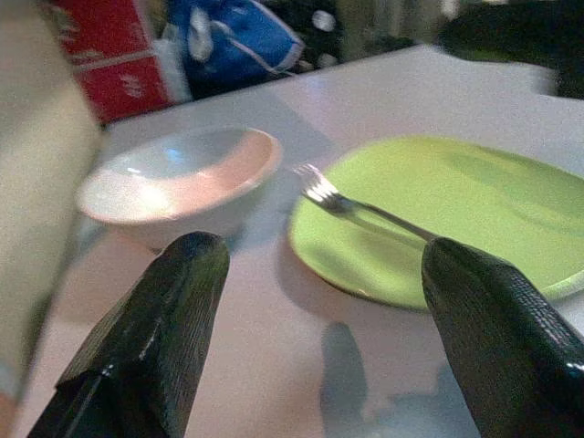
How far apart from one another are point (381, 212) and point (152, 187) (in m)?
0.21

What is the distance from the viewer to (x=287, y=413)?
0.19 meters

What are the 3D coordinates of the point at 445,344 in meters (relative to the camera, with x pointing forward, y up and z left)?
(0.088, -0.030, -0.036)

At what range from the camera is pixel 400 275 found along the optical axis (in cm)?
24.5

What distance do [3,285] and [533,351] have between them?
360 mm

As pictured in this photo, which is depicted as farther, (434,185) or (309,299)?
(434,185)

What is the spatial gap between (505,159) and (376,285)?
0.611ft

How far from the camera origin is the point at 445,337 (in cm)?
8.8

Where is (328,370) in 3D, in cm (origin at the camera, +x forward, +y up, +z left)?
(20.3, -8.3, -1.8)

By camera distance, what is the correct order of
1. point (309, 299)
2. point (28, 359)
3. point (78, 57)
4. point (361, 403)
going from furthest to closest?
1. point (78, 57)
2. point (28, 359)
3. point (309, 299)
4. point (361, 403)

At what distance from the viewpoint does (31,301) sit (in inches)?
12.68

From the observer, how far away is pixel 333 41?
0.99 meters

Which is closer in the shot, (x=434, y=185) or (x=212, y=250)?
(x=212, y=250)

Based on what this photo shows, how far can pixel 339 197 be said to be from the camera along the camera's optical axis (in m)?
0.32

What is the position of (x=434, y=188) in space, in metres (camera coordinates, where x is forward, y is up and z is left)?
(0.319, 0.026, -0.120)

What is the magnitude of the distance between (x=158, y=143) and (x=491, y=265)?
1.101 ft

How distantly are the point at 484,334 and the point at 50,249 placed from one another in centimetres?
42.4

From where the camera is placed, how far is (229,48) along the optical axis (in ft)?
2.51

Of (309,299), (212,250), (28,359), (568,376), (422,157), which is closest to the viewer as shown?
(568,376)

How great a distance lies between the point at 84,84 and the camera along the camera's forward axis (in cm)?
67.1

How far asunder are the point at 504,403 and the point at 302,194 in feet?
0.89

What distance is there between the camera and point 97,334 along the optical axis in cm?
6.2

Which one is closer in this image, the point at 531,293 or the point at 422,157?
the point at 531,293
